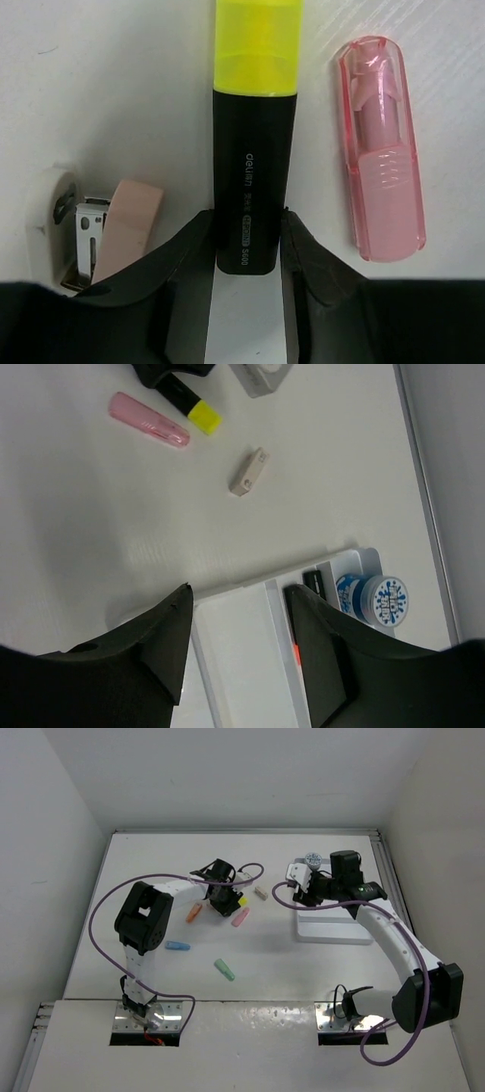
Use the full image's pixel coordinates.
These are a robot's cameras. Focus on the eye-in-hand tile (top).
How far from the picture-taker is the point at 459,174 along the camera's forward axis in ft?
0.468

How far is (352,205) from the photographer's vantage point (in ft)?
0.463

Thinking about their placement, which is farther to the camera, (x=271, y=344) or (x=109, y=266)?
(x=271, y=344)

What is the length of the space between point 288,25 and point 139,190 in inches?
2.88

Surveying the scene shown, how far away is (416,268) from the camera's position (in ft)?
0.529

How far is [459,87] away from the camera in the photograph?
0.423 feet

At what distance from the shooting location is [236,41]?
10.9 cm

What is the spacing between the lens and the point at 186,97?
13.2cm

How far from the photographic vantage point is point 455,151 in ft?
0.455

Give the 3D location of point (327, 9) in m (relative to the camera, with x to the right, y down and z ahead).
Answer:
(0.028, -0.056, 0.119)

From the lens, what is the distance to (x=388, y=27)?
12.1cm

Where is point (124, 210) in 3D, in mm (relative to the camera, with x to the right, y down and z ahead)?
(-39, 9, 128)

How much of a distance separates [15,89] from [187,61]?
0.196 feet

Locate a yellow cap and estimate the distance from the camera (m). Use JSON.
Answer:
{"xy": [258, 39], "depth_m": 0.108}

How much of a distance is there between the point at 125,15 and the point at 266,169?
6.7cm

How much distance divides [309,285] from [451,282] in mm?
44

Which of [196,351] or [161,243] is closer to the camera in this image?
[196,351]

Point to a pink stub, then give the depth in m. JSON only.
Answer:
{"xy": [381, 153], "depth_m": 0.129}

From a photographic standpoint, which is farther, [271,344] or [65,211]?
[271,344]
